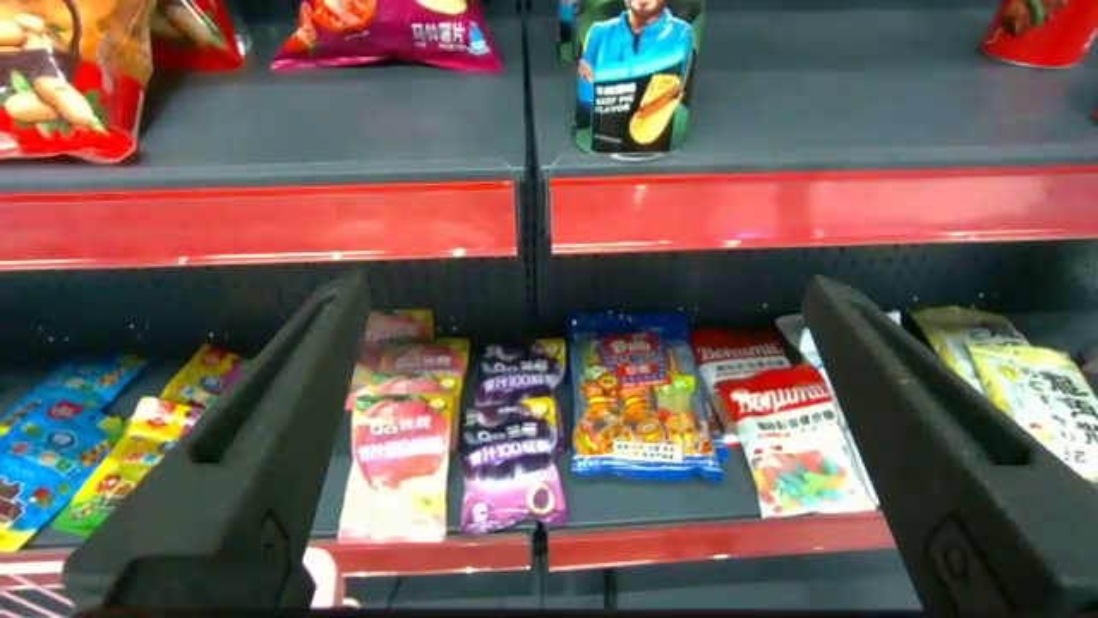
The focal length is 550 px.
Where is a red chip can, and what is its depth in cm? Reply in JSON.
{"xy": [1042, 33], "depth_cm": 39.9}
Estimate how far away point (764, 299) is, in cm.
77.5
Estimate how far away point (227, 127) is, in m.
0.337
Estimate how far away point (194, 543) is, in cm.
6.5
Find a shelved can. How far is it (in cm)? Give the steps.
Location: (639, 35)
Opposite edges: (577, 79), (692, 79)
Span in pixels = 692 − 577 = 115 px
Real span ≈ 5.9 cm
Depth = focal length × real span / span in pixels = 550 × 5.9 / 115 = 28.2 cm
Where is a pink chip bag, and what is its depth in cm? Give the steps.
Location: (352, 31)
Opposite edges: (292, 36), (489, 36)
Span in pixels = 489 − 292 = 197 px
Real span ≈ 14.7 cm
Depth = focal length × real span / span in pixels = 550 × 14.7 / 197 = 41.0 cm
